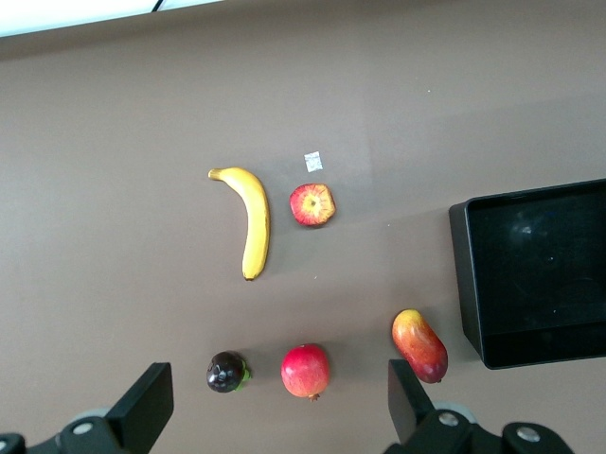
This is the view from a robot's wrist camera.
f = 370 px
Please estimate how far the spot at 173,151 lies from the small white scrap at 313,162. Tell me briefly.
Straight line: 23.4 cm.
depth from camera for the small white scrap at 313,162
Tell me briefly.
Around 59.8 cm.
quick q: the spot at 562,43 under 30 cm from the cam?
Nope
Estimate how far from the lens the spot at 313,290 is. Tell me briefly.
Close to 60.9 cm.
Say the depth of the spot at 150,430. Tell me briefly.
Looks like 12.9 cm.
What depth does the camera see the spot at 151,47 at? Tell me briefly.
Depth: 60.0 cm.
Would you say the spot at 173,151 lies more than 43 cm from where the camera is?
Yep
